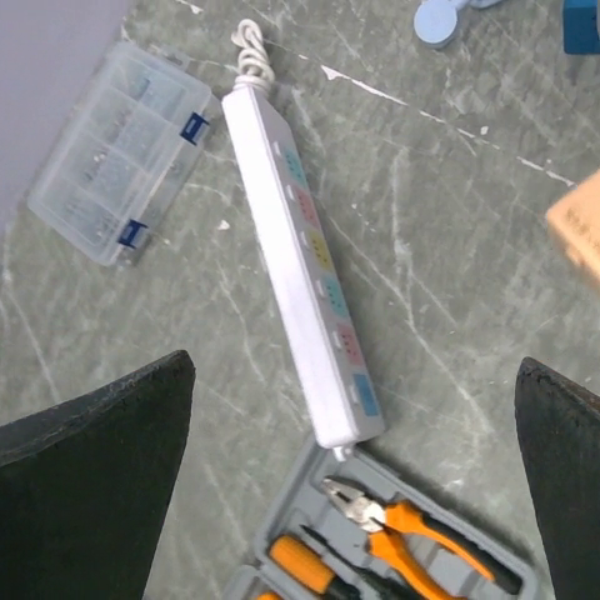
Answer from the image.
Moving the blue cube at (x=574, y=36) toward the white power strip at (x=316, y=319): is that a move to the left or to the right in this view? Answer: left
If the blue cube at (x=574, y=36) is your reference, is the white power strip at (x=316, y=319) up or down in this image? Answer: down
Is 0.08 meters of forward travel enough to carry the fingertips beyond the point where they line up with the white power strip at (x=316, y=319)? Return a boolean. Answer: false
